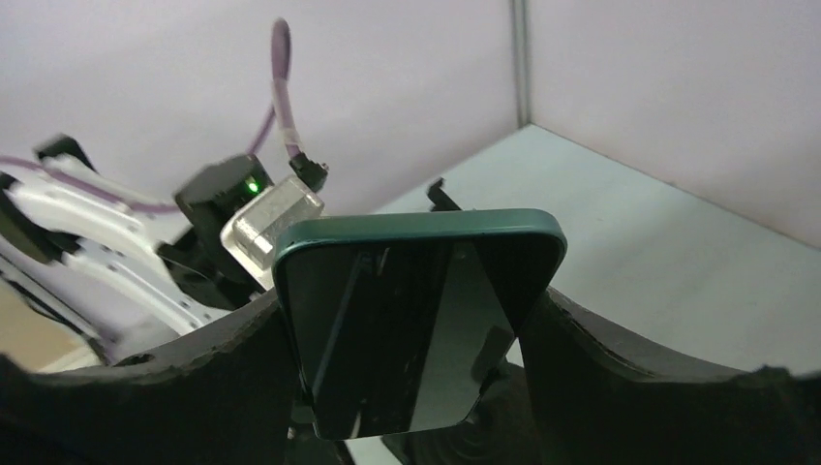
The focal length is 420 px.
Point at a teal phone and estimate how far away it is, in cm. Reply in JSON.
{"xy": [411, 288], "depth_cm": 10.6}
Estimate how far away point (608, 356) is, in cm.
7.8
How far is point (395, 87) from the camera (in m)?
0.839
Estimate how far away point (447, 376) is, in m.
0.142
